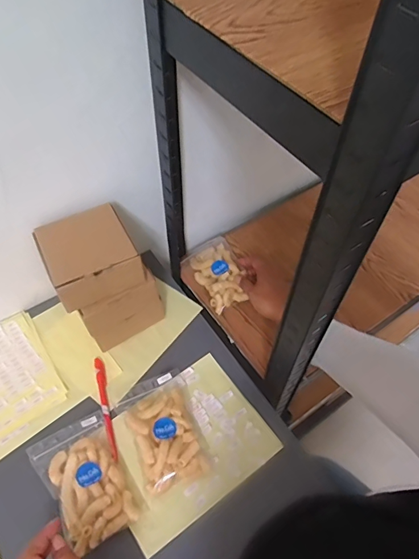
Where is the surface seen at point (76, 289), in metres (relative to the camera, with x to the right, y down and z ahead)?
(-0.159, 0.012, 0.513)

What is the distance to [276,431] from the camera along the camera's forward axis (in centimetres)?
55.8

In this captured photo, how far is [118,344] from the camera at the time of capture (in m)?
0.620

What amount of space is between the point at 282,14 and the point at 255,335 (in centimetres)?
44.2

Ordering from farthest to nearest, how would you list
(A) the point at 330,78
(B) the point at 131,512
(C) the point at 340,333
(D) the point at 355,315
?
(D) the point at 355,315 > (C) the point at 340,333 > (B) the point at 131,512 > (A) the point at 330,78

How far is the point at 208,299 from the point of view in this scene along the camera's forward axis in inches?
27.63

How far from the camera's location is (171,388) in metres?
0.578

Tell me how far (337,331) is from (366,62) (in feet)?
1.240

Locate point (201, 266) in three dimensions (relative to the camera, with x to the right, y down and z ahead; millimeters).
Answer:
(-14, -21, 715)

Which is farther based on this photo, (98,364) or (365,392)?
(98,364)

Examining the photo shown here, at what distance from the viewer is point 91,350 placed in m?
0.626

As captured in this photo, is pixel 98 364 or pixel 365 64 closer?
pixel 365 64

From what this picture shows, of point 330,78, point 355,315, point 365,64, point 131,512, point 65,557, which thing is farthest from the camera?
point 355,315

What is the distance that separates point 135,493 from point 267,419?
0.612 ft

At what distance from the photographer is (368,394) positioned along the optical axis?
0.499 m

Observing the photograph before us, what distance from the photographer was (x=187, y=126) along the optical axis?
62.3 cm

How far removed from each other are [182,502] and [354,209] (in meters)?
0.405

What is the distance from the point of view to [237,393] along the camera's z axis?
0.585 metres

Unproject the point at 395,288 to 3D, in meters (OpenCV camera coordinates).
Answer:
(0.313, 0.015, 0.723)

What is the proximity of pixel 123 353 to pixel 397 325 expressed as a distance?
2.387 ft

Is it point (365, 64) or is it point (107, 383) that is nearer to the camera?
point (365, 64)

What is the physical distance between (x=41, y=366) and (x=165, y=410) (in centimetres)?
20.1

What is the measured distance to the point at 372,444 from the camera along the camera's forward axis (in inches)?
31.18
